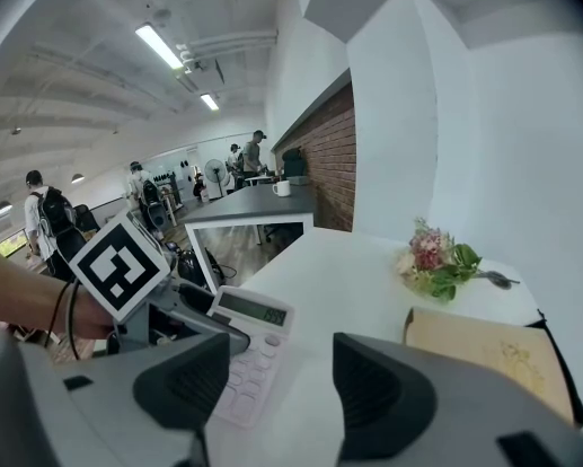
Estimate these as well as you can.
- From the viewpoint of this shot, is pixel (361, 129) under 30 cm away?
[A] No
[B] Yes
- [A]
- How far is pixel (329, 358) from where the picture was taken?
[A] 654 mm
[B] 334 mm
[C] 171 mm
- [C]
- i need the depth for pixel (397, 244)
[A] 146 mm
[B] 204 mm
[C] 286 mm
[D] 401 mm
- [D]
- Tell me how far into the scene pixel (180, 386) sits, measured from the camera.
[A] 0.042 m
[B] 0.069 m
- [A]
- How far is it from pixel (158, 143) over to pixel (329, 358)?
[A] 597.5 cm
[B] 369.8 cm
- [A]
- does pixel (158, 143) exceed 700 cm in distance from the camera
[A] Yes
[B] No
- [B]
